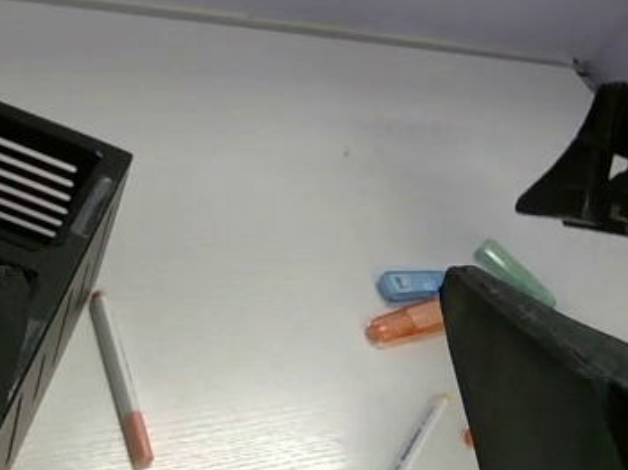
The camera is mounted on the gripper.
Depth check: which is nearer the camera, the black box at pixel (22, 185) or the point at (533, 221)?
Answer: the black box at pixel (22, 185)
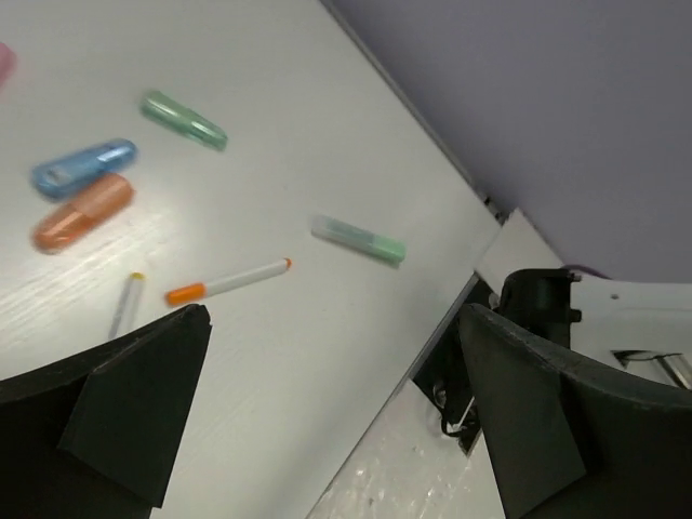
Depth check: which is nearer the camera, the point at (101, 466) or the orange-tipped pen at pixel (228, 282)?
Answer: the point at (101, 466)
